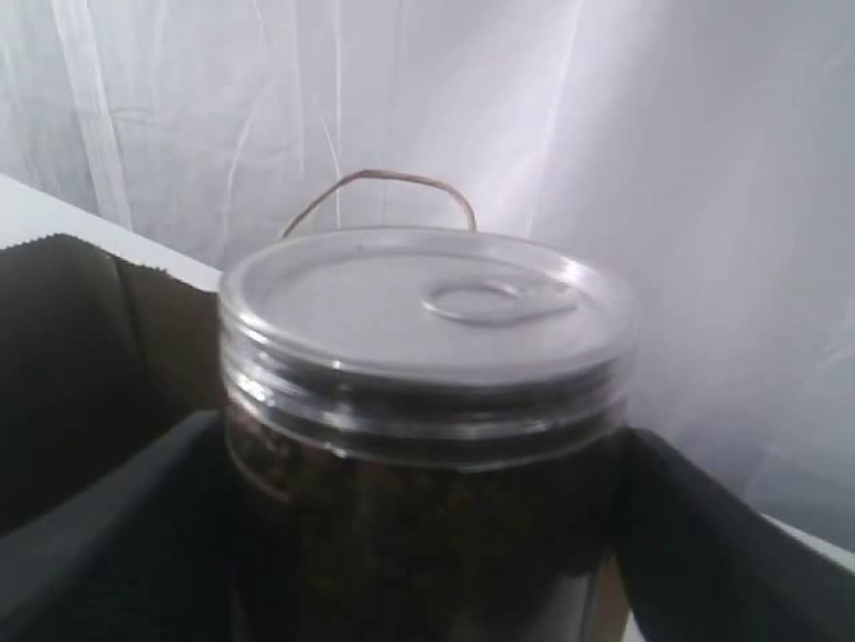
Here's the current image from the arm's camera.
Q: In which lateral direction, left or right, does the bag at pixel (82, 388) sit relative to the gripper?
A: Left
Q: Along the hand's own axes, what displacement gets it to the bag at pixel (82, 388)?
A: Left 5.0 inches, then down 2.0 inches, then forward 4.8 inches
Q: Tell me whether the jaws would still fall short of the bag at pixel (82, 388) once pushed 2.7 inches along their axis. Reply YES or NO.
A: YES
